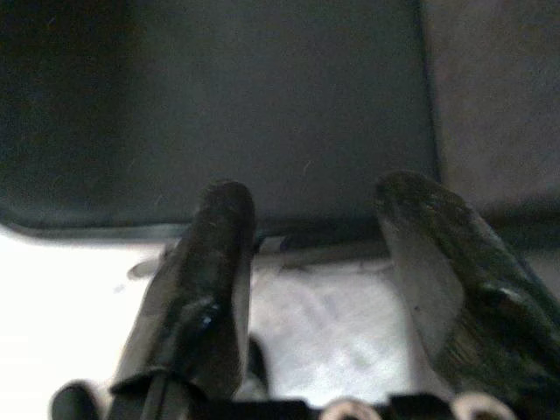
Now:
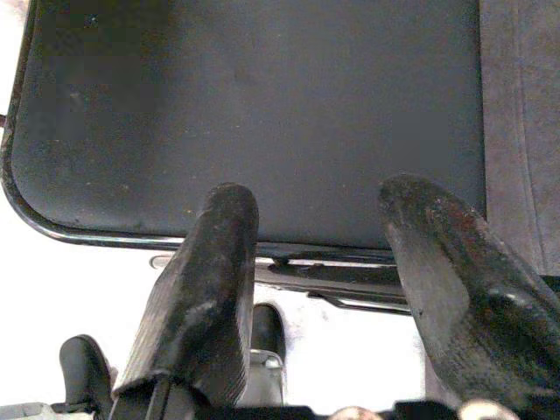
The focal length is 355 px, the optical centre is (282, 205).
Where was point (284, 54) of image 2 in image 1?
[243, 49]
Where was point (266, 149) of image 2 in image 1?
[229, 140]
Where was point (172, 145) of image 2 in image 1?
[137, 140]
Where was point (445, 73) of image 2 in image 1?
[395, 64]
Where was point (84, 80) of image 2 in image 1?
[42, 78]
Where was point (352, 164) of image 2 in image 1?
[312, 151]
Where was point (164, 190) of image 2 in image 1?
[130, 184]
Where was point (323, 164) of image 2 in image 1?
[285, 153]
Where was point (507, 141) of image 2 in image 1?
[454, 125]
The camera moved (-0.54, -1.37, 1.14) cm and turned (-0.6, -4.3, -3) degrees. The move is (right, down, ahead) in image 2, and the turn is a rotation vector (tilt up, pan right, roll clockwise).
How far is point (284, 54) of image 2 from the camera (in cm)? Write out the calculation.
In image 1: (243, 49)
Lens distortion: small
With the camera's turn undone = (243, 49) rotated by (0.6, 4.3, 3) degrees = (278, 44)
Shift in y = 44 − 54 = -10 px
Pixels from centre = 44 − 205 = -161 px
Depth = (focal length × move down − pixels from centre × move ahead) ÷ shift = (355 × (-1.37) − (-161) × 1.14) ÷ (-10) = (-486.35 − (-183.54)) ÷ (-10) = -302.81 ÷ (-10) = 30.3 cm
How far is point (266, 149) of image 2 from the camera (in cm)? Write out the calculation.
In image 1: (229, 140)
Lens distortion: small
With the camera's turn undone = (229, 140) rotated by (0.6, 4.3, 3) degrees = (259, 135)
Shift in y = 135 − 149 = -14 px
Pixels from centre = 135 − 205 = -70 px
Depth = (focal length × move down − pixels from centre × move ahead) ÷ shift = (355 × (-1.37) − (-70) × 1.14) ÷ (-14) = (-486.35 − (-79.8)) ÷ (-14) = -406.55 ÷ (-14) = 29.0 cm
